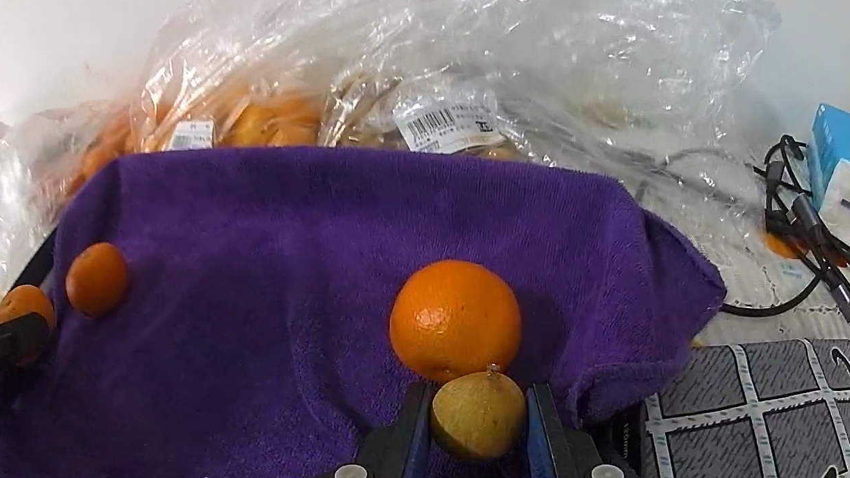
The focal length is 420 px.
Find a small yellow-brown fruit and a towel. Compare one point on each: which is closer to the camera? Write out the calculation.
Small yellow-brown fruit: at (477, 415), depth ≈ 10.7 cm
Towel: at (253, 269), depth ≈ 17.5 cm
Comparison: 10.7 < 17.5
Closer to the camera: small yellow-brown fruit
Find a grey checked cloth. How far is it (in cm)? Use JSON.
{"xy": [811, 438], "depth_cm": 12.0}
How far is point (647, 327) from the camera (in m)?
0.123
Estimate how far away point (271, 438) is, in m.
0.127
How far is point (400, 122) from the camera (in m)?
0.201
